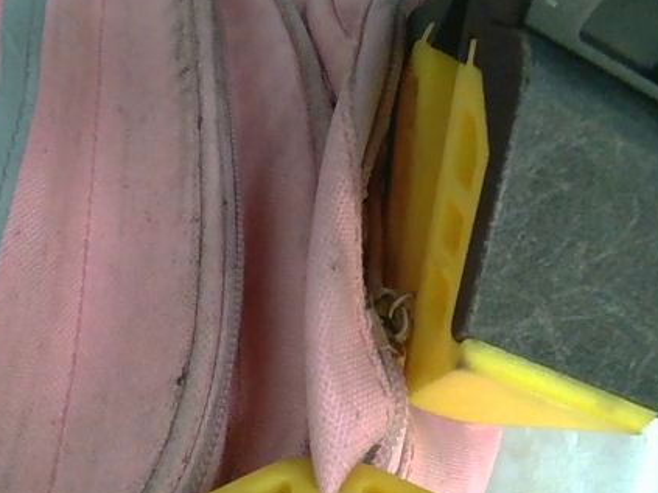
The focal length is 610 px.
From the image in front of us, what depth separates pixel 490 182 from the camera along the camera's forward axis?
0.246ft

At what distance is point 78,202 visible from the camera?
13.2cm

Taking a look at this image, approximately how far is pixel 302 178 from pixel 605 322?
68 millimetres

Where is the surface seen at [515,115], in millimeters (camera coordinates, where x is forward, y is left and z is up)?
(69, -21, 15)

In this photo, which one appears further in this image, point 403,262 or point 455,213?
point 403,262

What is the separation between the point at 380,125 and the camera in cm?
12.1

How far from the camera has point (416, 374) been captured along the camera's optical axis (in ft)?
0.33

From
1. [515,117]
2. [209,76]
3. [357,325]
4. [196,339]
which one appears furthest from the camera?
[209,76]

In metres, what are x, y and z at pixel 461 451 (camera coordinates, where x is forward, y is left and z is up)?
(0.127, -0.028, -0.043)

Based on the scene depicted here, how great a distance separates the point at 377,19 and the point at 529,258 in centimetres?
7.3

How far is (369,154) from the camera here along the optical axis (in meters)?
0.12

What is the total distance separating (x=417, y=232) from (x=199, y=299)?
0.143 feet

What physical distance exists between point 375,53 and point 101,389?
0.08 m

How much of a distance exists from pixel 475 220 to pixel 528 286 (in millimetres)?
11

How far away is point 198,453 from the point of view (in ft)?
0.35

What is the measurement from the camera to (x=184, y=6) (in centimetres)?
15.0

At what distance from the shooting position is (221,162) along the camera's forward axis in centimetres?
13.1

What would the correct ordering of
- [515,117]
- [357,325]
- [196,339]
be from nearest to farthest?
[515,117] → [357,325] → [196,339]

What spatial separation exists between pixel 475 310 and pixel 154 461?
0.06 meters

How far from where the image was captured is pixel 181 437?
0.353ft

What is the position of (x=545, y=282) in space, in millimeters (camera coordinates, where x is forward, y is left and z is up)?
(77, -27, -5)

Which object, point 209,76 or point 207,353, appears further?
point 209,76
